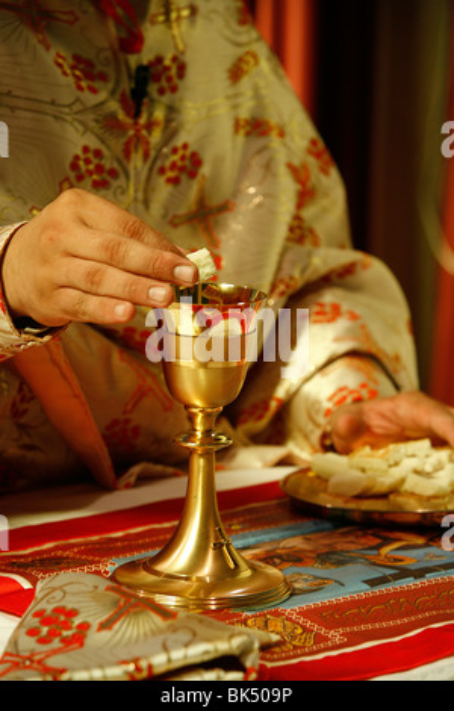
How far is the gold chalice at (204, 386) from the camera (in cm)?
146.7
